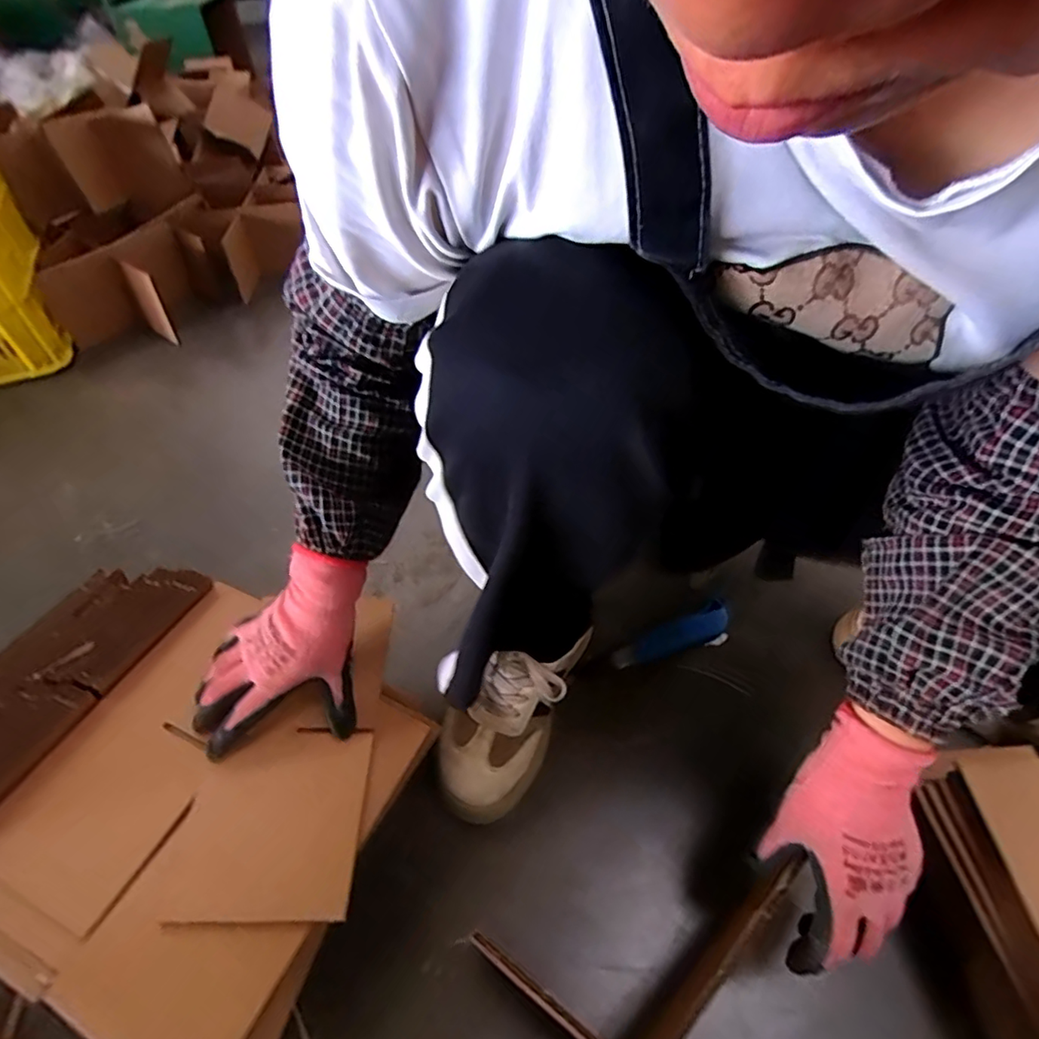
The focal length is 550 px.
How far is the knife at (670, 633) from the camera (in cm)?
60.6
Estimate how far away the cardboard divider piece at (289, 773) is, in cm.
45.4
